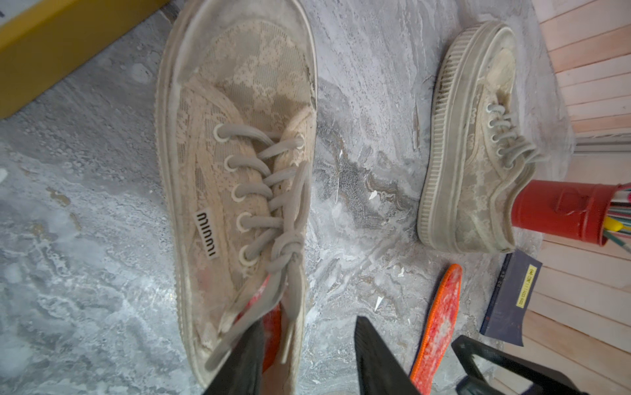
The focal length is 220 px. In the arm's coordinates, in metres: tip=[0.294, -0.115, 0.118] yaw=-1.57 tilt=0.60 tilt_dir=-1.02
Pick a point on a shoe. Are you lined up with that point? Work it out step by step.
Shoe: at (483, 159)
Where the gripper would land if lowered straight down: (246, 248)
Offset right in the image ≈ 0.237 m
Offset up in the image ≈ 0.068 m
Image right, in the arm's axes = (cos(yaw), sin(yaw)) = (cos(-1.57), sin(-1.57)) = (0.001, -1.000)
Image up, in the arm's axes = (-sin(yaw), cos(yaw)) = (1.000, 0.001)
Move = offset right * image right + offset up * image up = 0.237 * (0.001, -1.000) + 0.068 * (1.000, 0.001) = (0.068, -0.237) m
Goal = tip + move = (0.294, -0.115) + (0.068, -0.237) = (0.362, -0.352) m
Distance to move = sqrt(0.068^2 + (-0.237)^2) = 0.247 m
Lined up (within 0.02 m)? 0.247 >= 0.02, so no
